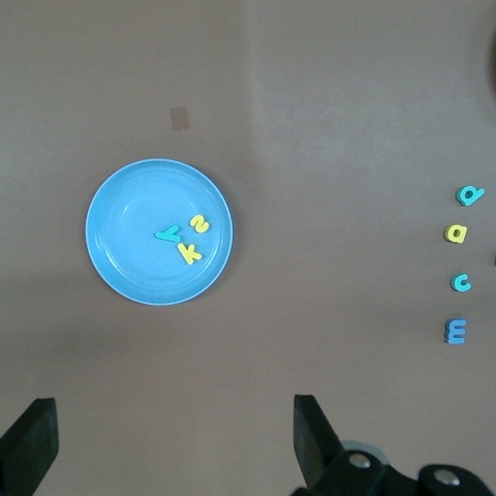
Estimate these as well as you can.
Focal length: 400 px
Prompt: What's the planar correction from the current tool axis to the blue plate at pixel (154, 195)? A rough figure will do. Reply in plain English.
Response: To line the gripper up with the blue plate at pixel (154, 195) in its own frame, it should move 6 centimeters to the left and 11 centimeters up.

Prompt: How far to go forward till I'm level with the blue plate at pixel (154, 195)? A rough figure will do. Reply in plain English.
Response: To be level with the blue plate at pixel (154, 195), the gripper must still advance 40 centimeters.

